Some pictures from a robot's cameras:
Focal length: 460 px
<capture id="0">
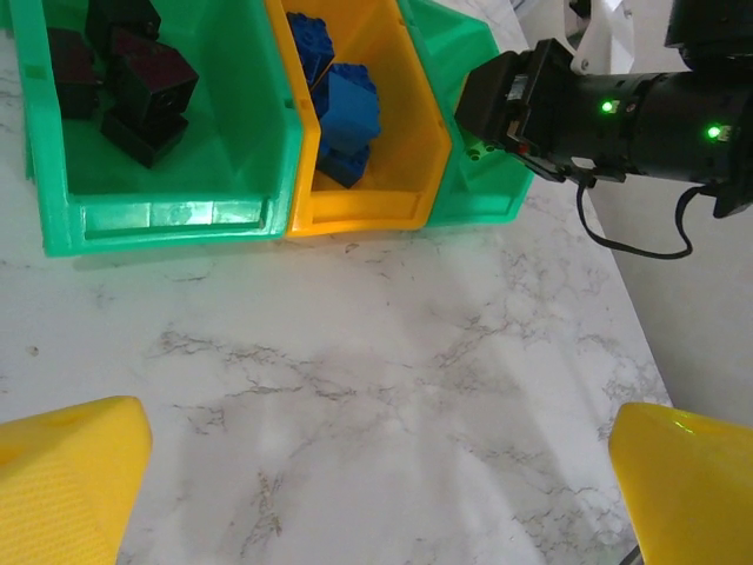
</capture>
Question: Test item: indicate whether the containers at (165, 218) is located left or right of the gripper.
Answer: Left

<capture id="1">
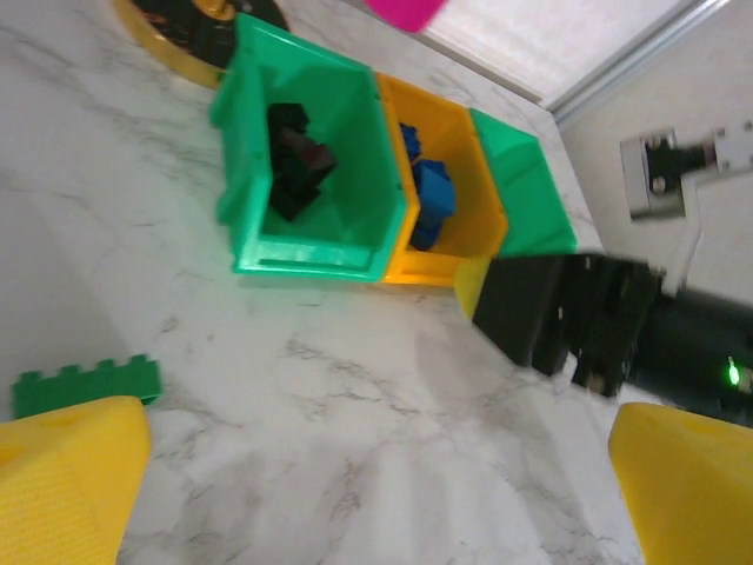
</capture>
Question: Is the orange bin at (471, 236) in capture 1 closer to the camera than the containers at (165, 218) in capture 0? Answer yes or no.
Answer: No

